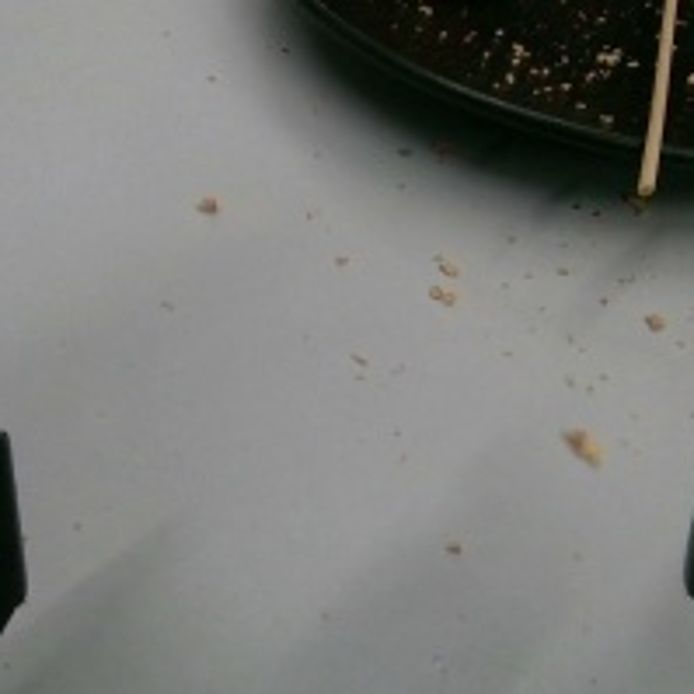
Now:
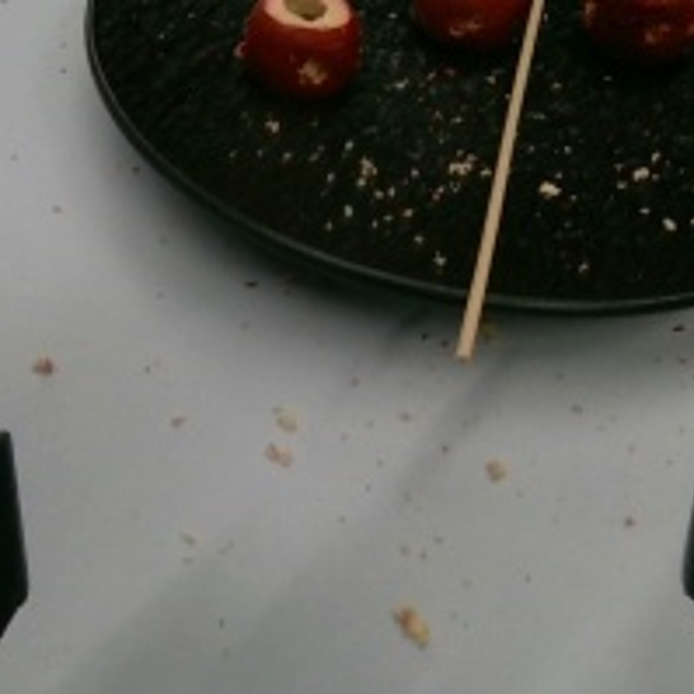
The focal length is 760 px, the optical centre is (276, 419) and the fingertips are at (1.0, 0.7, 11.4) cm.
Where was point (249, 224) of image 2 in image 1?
[423, 73]
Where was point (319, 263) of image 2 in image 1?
[492, 108]
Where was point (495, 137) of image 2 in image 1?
[640, 36]
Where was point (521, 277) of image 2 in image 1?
[687, 138]
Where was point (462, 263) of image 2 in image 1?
[627, 123]
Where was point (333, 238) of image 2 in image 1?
[502, 93]
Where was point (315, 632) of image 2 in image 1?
[489, 447]
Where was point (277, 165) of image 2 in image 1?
[434, 40]
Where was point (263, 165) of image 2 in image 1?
[422, 38]
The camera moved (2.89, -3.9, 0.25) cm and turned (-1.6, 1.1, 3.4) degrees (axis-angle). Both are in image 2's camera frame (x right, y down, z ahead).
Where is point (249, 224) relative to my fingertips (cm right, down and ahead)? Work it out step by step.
In image 1: (423, 73)
Lens distortion: small
Without the rotation = (423, 73) rotated by (1.6, -1.1, -3.4) degrees = (388, 40)
Parallax in y = 40 − 224 = -184 px
Pixels from centre = 40 − 419 = -379 px
Depth = (focal length × move down − pixels from centre × move ahead) / parallax = (760 × (-3.9) − (-379) × 0.25) / (-184) = (-2964 − (-94.75)) / (-184) = -2869.25 / (-184) = 15.6 cm
Right of the camera = (x − centre x) × depth / focal length = (249 − 276) × 15.6 / 760 = -0.6 cm
Down from the camera = (y − centre y) × depth / focal length = (224 − 419) × 15.6 / 760 = -4.0 cm
Offset = (right, down, depth) − fingertips = (-0.6, -4.0, 15.6) − (1.0, 0.7, 11.4) = (-1.6, -4.7, 4.2) cm
Between the fingers? no
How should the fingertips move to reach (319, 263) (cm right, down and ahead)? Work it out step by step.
In image 1: (492, 108)
Lens distortion: small
Without the rotation = (492, 108) rotated by (1.6, -1.1, -3.4) degrees = (459, 73)
Parallax in y = 73 − 263 = -190 px
Pixels from centre = 73 − 419 = -346 px
Depth = (focal length × move down − pixels from centre × move ahead) / parallax = (760 × (-3.9) − (-346) × 0.25) / (-190) = (-2964 − (-86.5)) / (-190) = -2877.5 / (-190) = 15.1 cm
Right of the camera = (x − centre x) × depth / focal length = (319 − 276) × 15.1 / 760 = 0.9 cm
Down from the camera = (y − centre y) × depth / focal length = (263 − 419) × 15.1 / 760 = -3.1 cm
Offset = (right, down, depth) − fingertips = (0.9, -3.1, 15.1) − (1.0, 0.7, 11.4) = (-0.1, -3.8, 3.7) cm
Between the fingers? no
